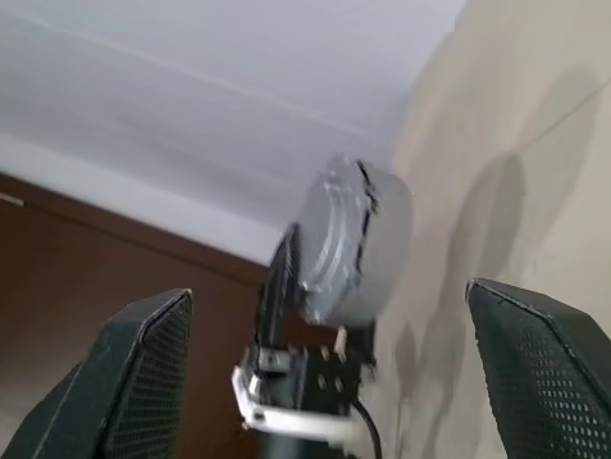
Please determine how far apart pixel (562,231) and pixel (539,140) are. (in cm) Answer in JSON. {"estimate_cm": 8.2}
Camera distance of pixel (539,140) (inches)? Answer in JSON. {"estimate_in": 12.1}
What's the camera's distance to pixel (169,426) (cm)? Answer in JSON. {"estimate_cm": 8.2}
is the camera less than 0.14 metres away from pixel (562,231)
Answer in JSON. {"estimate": false}
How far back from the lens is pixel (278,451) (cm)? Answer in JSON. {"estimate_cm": 25.4}
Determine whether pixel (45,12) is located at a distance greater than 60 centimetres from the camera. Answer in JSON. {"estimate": true}
